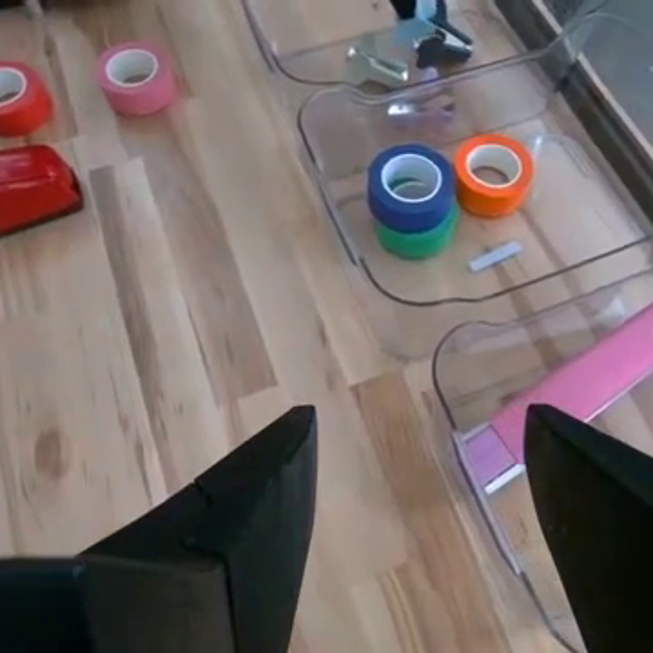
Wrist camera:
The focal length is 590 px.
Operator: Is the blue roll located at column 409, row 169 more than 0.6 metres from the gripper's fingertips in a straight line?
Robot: no
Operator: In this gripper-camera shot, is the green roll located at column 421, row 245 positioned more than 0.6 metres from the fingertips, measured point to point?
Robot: no
